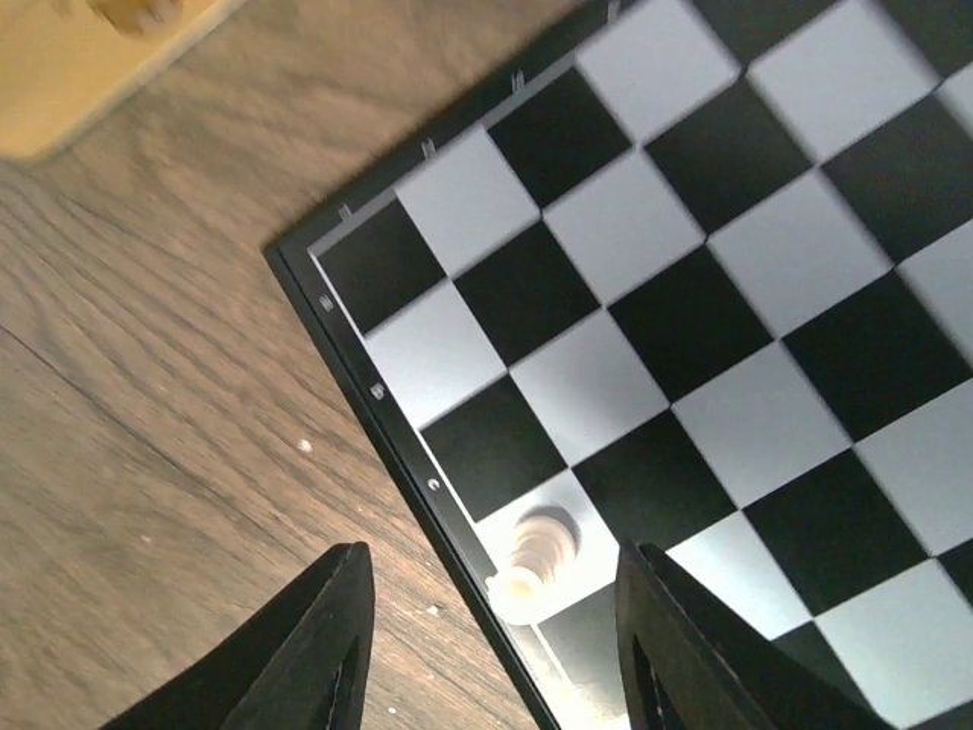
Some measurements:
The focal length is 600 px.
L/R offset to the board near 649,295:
right by 1.6 in
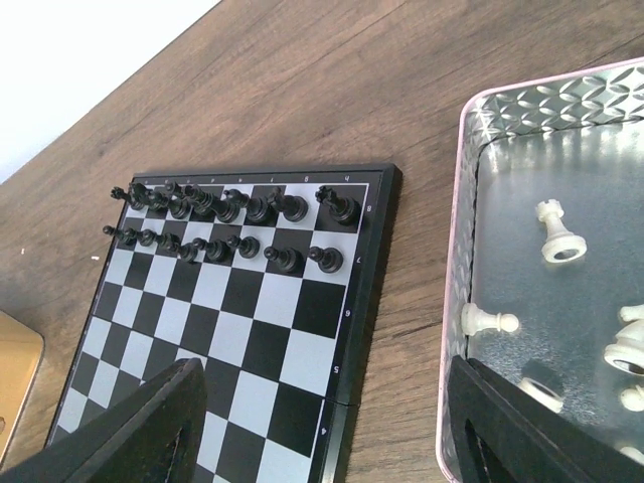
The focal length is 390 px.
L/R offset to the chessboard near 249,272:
left by 2.1 in
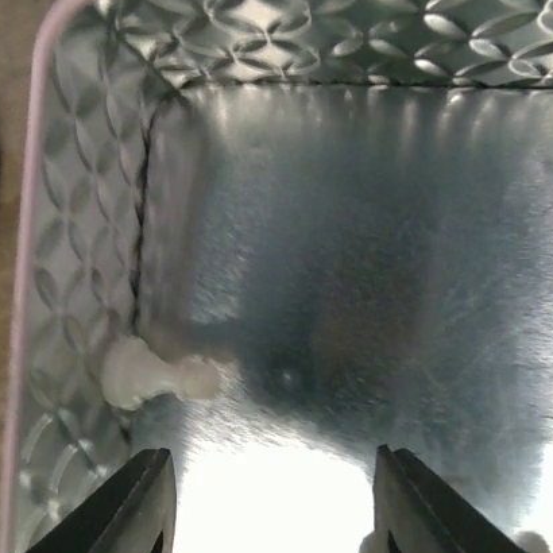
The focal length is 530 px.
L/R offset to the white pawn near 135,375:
left by 1.2 in
